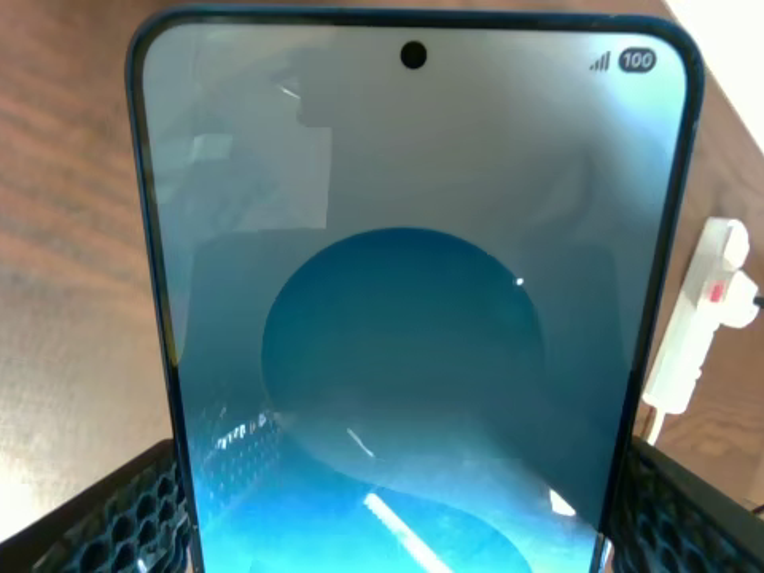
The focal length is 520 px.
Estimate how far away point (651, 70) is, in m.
0.067
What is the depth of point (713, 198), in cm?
54.3
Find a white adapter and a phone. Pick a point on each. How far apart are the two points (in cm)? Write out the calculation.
White adapter: pixel (720, 288), depth: about 49.6 cm
Phone: pixel (411, 166), depth: about 7.2 cm
Offset in the image plane: about 31.7 cm
Depth offset = 49.6 - 7.2 = 42.4 cm
Distance = sqrt(offset in the image plane^2 + depth offset^2) = sqrt(31.7^2 + 42.4^2) = 52.9 cm
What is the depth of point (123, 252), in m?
0.223
